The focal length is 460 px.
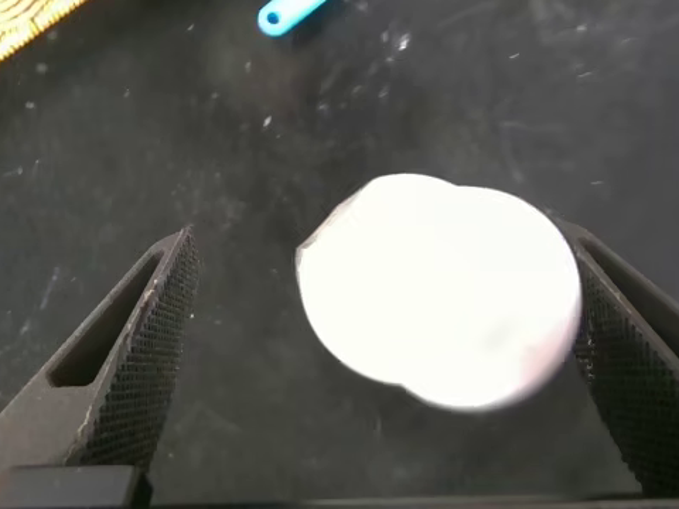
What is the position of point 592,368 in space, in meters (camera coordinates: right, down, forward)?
(0.054, 0.024, 0.099)

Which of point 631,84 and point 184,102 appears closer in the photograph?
point 184,102

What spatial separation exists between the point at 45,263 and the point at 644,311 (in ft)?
0.744

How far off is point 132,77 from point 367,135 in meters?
0.114

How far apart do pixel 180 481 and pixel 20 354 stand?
9.5cm

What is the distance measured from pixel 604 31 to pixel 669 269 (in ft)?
0.426

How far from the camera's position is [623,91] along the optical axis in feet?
0.790

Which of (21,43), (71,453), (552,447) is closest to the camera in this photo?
(71,453)

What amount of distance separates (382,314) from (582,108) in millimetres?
210

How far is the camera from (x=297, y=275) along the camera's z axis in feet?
0.724

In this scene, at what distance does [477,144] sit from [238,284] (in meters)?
0.138

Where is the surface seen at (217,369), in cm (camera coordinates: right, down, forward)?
(-5.8, 5.5, 21.7)

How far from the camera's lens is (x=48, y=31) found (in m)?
0.204

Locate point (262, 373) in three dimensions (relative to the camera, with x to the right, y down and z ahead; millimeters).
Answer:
(-37, 58, 220)

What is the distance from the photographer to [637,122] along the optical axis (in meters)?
0.242

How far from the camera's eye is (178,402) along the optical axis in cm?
21.5

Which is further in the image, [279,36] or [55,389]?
[279,36]

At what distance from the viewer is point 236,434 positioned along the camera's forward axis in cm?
21.9

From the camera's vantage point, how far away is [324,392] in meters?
0.224

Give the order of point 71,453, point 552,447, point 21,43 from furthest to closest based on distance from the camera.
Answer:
point 552,447, point 21,43, point 71,453

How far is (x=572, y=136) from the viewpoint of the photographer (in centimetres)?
23.8

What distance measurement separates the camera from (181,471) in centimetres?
21.6
